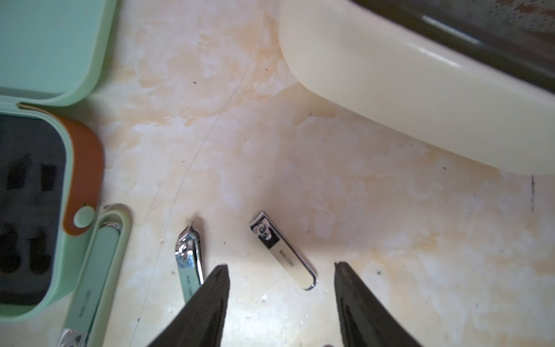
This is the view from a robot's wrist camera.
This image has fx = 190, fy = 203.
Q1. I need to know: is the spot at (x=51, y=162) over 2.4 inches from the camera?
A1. Yes.

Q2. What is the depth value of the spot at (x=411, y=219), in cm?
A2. 13.7 centimeters.

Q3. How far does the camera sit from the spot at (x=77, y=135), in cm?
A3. 11.7 centimeters.

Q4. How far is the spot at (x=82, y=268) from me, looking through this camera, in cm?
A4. 11.8 centimeters.

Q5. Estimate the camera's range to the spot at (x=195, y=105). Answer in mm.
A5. 134 millimeters.

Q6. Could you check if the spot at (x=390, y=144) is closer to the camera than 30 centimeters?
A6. Yes.

